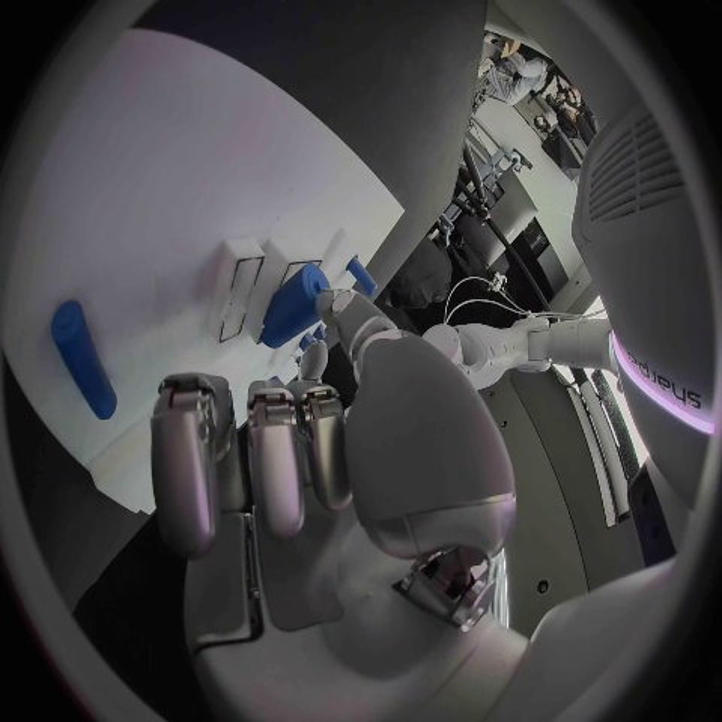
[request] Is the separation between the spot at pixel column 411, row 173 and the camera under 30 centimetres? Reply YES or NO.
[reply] YES
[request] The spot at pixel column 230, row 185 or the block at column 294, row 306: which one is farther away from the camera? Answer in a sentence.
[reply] The block at column 294, row 306 is farther.
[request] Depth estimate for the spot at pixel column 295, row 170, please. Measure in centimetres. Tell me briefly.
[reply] 8.9 centimetres from the camera.
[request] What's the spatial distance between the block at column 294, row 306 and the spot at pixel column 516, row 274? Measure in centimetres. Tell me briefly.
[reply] Roughly 334.5 centimetres.
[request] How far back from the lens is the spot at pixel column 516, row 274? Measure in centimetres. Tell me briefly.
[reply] Somewhere near 228.8 centimetres.
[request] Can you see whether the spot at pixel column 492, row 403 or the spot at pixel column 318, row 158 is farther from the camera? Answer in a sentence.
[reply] The spot at pixel column 492, row 403 is deeper.
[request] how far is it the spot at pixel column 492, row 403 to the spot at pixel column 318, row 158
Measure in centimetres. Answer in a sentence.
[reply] I get 306.2 centimetres.
